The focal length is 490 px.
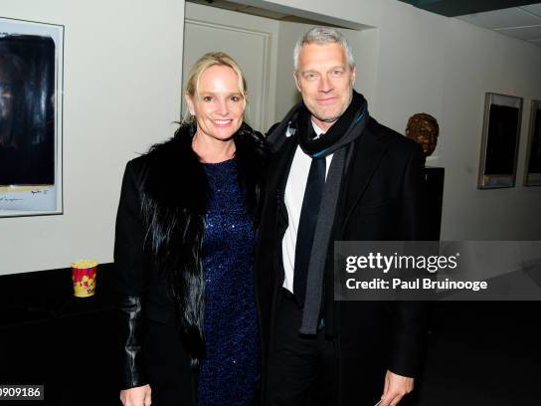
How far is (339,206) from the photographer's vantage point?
167 centimetres

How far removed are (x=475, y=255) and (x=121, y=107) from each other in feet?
14.3

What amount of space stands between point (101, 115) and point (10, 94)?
464mm

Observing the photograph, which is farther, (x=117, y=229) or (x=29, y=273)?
(x=29, y=273)

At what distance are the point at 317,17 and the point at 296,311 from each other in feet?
8.86

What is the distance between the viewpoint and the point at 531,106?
6.09m

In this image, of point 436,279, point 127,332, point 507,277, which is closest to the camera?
point 127,332

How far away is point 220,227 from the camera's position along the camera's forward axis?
162cm

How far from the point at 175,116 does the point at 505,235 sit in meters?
4.79

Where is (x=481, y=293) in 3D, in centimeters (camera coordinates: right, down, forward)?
(239, 102, 554)

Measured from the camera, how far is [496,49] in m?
5.48

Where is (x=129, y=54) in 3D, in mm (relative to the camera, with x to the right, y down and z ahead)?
(-784, -829, 2771)

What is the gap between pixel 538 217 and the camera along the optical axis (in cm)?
672

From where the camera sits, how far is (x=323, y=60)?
1.74 meters

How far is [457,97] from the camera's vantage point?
5075 mm

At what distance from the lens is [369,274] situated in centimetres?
166

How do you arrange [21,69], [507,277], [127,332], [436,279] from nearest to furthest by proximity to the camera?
1. [127,332]
2. [21,69]
3. [436,279]
4. [507,277]

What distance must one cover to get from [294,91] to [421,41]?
50.6 inches

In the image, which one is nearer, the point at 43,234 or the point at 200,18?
the point at 43,234

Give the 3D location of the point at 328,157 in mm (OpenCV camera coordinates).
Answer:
(209, -162, 1771)

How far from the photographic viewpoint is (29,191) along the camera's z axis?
254cm

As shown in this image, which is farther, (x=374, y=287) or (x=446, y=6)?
(x=446, y=6)

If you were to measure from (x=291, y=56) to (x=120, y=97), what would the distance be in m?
2.66
